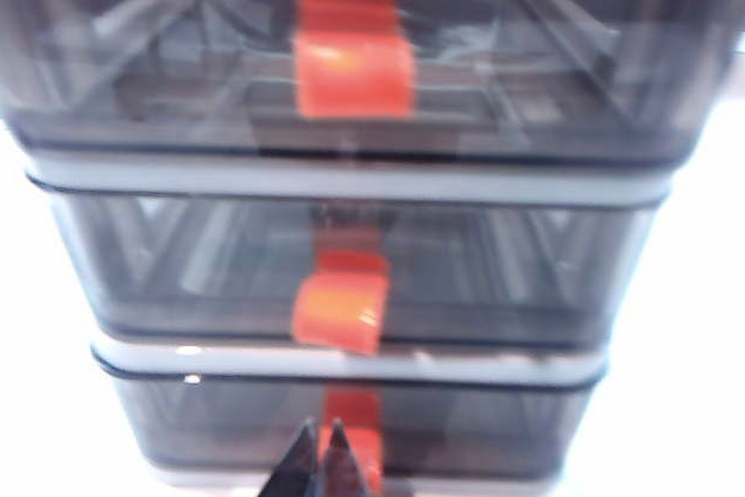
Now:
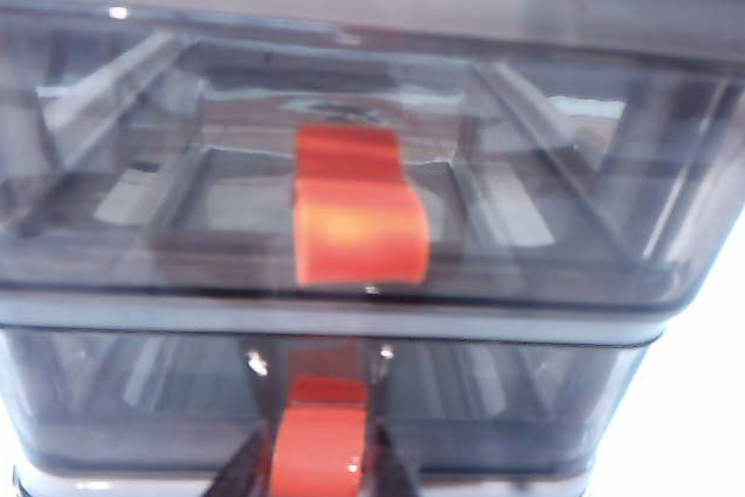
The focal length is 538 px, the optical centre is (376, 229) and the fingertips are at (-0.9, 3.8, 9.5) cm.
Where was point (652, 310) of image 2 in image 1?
[654, 166]
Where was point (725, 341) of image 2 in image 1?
out of view
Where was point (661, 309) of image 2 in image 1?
[662, 165]
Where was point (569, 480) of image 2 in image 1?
[587, 357]
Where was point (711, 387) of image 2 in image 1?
out of view
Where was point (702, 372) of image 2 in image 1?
out of view
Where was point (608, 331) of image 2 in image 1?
[612, 190]
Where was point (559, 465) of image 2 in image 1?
[575, 340]
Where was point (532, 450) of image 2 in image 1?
[550, 327]
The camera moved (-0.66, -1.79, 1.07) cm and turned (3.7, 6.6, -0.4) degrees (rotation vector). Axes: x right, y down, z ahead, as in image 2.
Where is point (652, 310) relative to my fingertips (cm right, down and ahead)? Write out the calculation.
Match in image 1: (654, 166)
Lens distortion: small
Corrected for the turn = (654, 166) rotated by (-3.7, -6.6, 0.4) degrees = (579, 205)
Shift in y = 205 - 310 = -105 px
Pixels from centre = 205 - 229 = -24 px
Depth = (focal length × move down - pixels from centre × move ahead) / shift = (538 × (-1.79) - (-24) × 1.07) / (-105) = (-963.02 - (-25.68)) / (-105) = -937.34 / (-105) = 8.9 cm
Right of the camera = (x - centre x) × depth / focal length = (652 - 376) × 8.9 / 538 = 4.6 cm
Down from the camera = (y - centre y) × depth / focal length = (310 - 229) × 8.9 / 538 = 1.3 cm
From the fingertips = (right, down, depth) - fingertips = (4.6, 1.3, 8.9) - (-0.9, 3.8, 9.5) = (5.5, -2.5, -0.6) cm
If I closed now, would that point be between the fingertips? no
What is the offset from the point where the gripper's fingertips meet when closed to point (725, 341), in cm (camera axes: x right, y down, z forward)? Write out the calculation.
Match in image 1: out of view, so can't triangulate
Depth by eye ≈ 25.4 cm
Right of the camera = (x - centre x) × depth / focal length = (725 - 376) × 25.4 / 538 = 16.5 cm
Down from the camera = (y - centre y) × depth / focal length = (341 - 229) × 25.4 / 538 = 5.3 cm
From the fingertips = (right, down, depth) - fingertips = (16.5, 5.3, 25.4) - (-0.9, 3.8, 9.5) = (17.4, 1.5, 15.9) cm
If I closed now, would that point be between the fingertips? no
